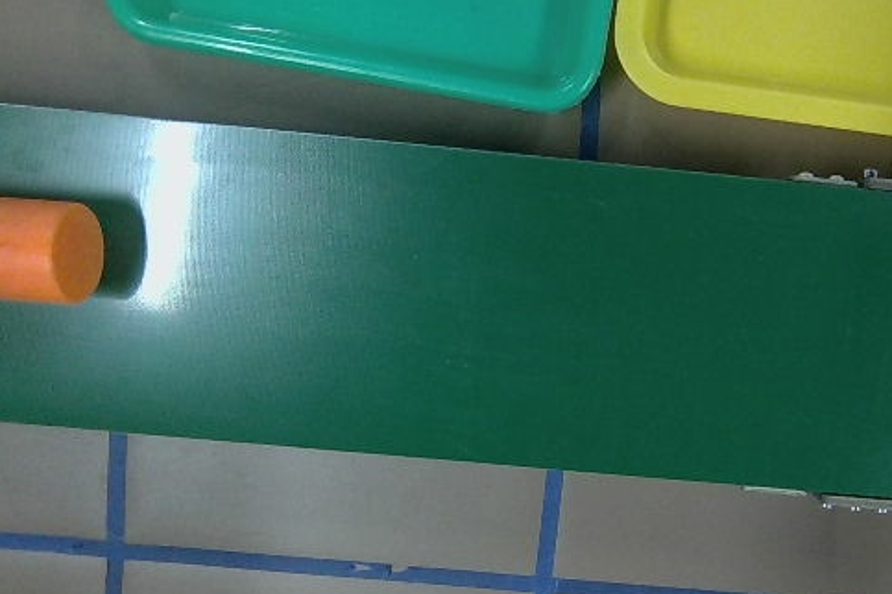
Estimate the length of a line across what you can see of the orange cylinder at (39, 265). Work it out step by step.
Physical size ~ 4.5 cm
Edge pixels: (38, 302), (43, 202)
Size in pixels = sqrt((43 - 38)**2 + (302 - 202)**2) = 100 px
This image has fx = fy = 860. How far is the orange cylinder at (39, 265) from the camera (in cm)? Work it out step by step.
Distance from the camera = focal length * physical size / size in pixels = 860 * 4.5 / 100 = 38.7 cm
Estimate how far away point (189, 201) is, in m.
0.403
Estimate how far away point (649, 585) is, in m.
0.507
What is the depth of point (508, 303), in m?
0.412
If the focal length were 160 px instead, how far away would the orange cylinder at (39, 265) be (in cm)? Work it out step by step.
Distance from the camera = focal length * physical size / size in pixels = 160 * 4.5 / 100 = 7.2 cm
